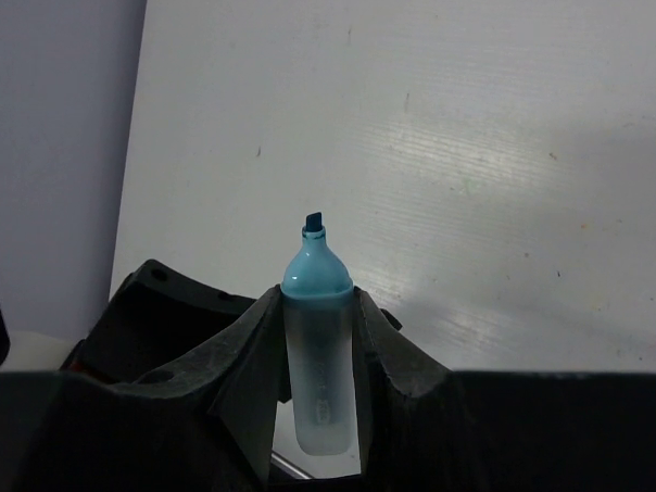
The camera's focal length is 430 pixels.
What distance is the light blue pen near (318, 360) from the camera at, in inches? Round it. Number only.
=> 6
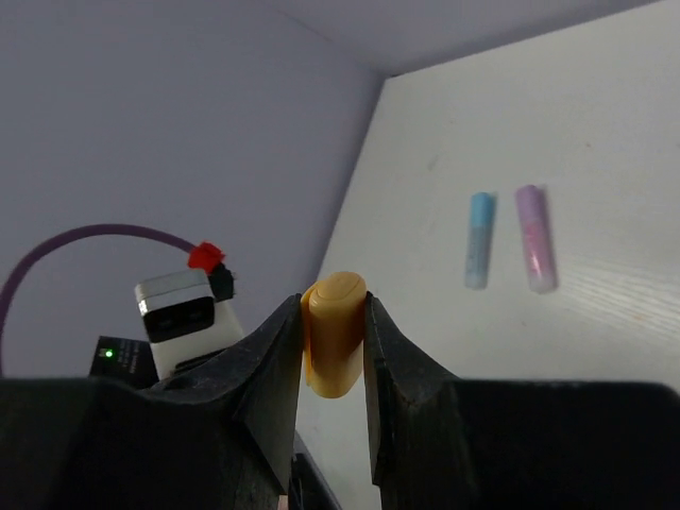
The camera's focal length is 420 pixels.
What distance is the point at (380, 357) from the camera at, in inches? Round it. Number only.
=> 4
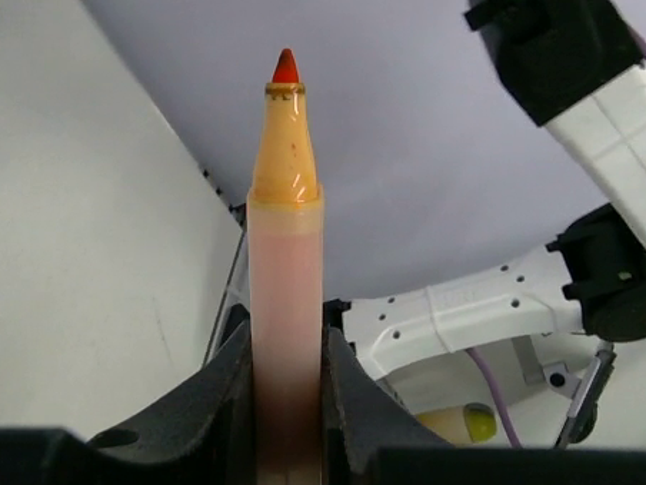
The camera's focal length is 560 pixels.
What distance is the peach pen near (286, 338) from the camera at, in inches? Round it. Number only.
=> 4
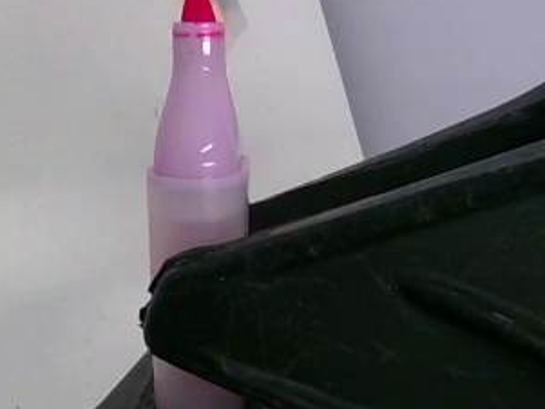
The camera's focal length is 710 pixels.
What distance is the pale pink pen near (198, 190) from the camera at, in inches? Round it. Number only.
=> 4
